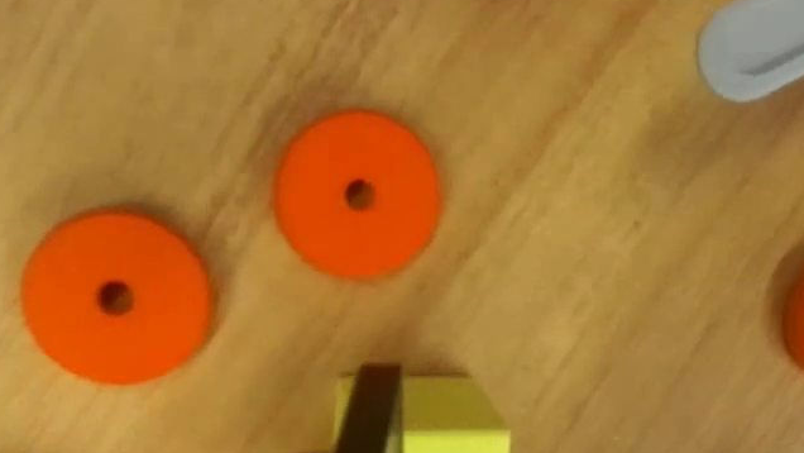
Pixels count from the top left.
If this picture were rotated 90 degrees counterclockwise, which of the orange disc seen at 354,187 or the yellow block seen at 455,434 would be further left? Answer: the orange disc
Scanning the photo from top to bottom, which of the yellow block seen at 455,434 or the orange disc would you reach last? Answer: the yellow block
